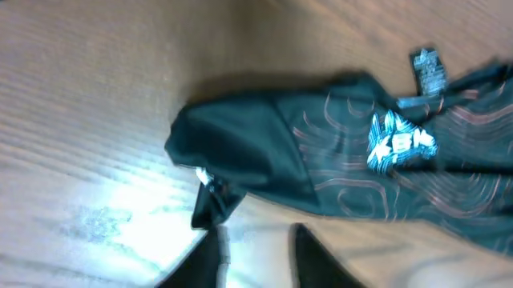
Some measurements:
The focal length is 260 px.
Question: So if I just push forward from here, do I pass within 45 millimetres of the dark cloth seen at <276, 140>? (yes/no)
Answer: yes

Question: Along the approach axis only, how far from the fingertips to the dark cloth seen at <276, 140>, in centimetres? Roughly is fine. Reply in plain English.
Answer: The along-axis distance from the fingertips to the dark cloth seen at <276, 140> works out to 13 centimetres.

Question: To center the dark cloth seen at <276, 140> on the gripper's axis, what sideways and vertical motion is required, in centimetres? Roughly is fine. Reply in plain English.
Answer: In the gripper's frame, pointing the fingers straight at the dark cloth seen at <276, 140> calls for a shift of 2 centimetres right and 2 centimetres down.

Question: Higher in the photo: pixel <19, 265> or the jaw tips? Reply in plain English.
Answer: The jaw tips are higher in the photo.

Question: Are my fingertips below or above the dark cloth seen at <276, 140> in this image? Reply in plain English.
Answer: The fingertips appear below the dark cloth seen at <276, 140> in the image.

